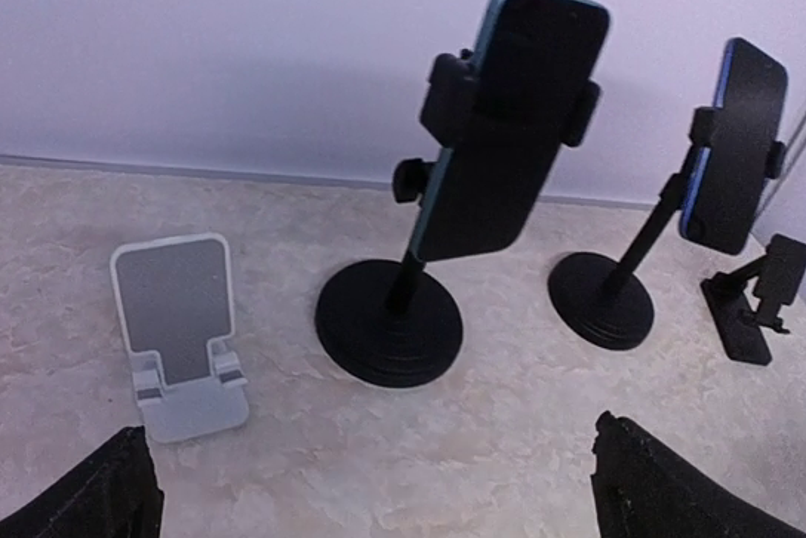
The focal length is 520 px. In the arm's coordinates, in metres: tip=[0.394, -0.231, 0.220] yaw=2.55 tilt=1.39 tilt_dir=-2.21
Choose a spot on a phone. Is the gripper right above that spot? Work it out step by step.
Phone: at (728, 180)
Going straight down, the gripper lands: below the image
Gap right in the image: about 0.257 m
Gap up in the image: about 0.200 m
Image right, in the arm's axes = (cos(yaw), sin(yaw)) = (cos(2.55), sin(2.55)) = (-0.830, 0.558)
Image up, in the arm's axes = (-sin(yaw), cos(yaw)) = (-0.558, -0.830)
Move = gap right * image right + gap up * image up = 0.257 * (-0.830, 0.558) + 0.200 * (-0.558, -0.830) = (-0.325, -0.023) m
Goal = tip + move = (0.394, -0.231) + (-0.325, -0.023) = (0.069, -0.254) m
Length of the move = sqrt((-0.325)^2 + (-0.023)^2) = 0.326 m
Lined up (within 0.02 m)? 0.326 >= 0.02, so no
